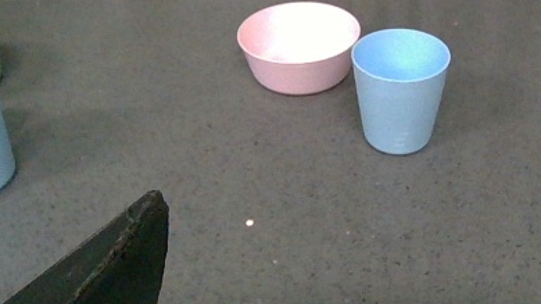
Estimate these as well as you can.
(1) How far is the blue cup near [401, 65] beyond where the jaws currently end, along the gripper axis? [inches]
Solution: around 13.4 in
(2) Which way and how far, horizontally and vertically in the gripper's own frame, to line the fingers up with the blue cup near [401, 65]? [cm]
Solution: right 3.6 cm / down 15.6 cm
